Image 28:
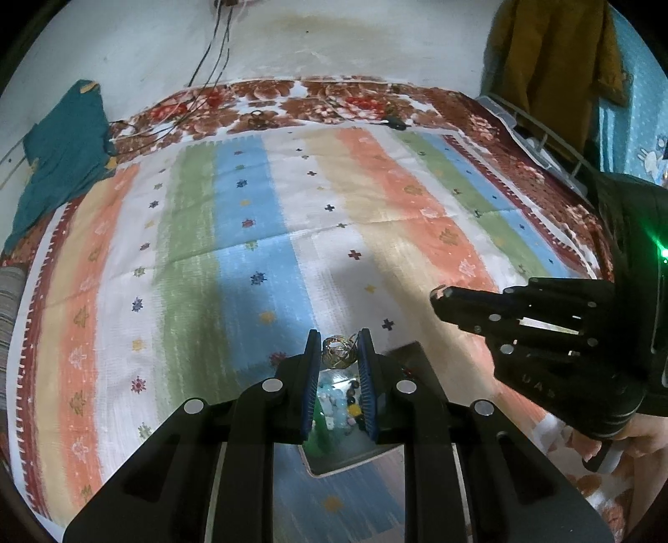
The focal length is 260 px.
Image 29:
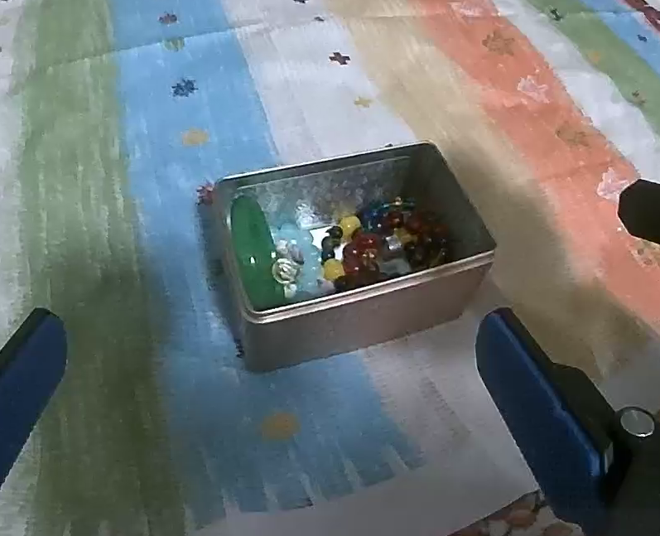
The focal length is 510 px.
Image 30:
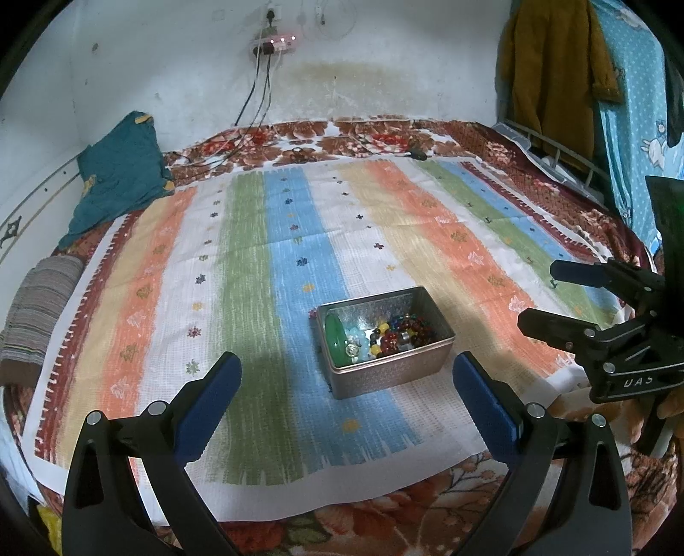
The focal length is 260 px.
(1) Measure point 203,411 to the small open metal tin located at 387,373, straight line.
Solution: 22.2 cm
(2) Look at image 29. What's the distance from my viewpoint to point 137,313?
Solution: 29.3 cm
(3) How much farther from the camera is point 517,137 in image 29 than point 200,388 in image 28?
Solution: 17.9 cm
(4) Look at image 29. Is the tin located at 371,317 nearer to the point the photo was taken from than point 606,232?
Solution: yes
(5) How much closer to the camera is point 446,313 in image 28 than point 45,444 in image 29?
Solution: 7.6 cm
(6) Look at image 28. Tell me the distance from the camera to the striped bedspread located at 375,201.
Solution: 46.2 cm
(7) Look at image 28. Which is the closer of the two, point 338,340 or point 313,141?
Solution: point 338,340
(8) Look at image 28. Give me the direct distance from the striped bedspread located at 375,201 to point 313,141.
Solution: 26.6 cm
